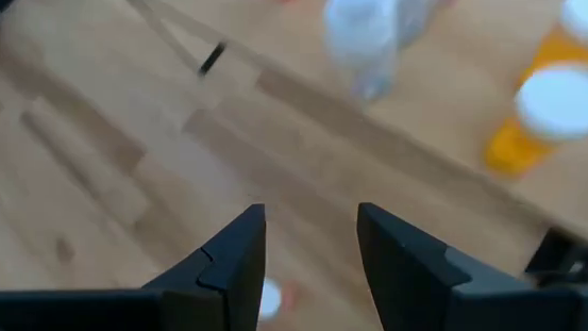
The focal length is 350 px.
Operator: In three-dimensional space, how far apart are the orange bottles at <543, 116> and pixel <398, 325>?
(A) 8.7cm (B) 4.2cm
Robot: (A) 8.7cm
Operator: In three-dimensional space, how far apart are pixel <190, 103> and pixel <567, 197>?
(A) 175.4cm (B) 37.0cm (C) 381.8cm (D) 80.5cm
Robot: (B) 37.0cm
Operator: In three-dimensional space, how far apart are pixel <296, 292> and pixel <199, 92>?
(A) 15.3cm (B) 25.8cm
Robot: (B) 25.8cm
Operator: In three-dimensional space, how far apart are pixel <450, 93> and pixel <91, 59>?
(A) 33.5cm (B) 49.0cm
Robot: (B) 49.0cm
Operator: Which of pixel <398, 325> and the orange bottles at <543, 116> is at the front, depth-wise?
(A) the orange bottles at <543, 116> (B) pixel <398, 325>
Robot: (B) pixel <398, 325>
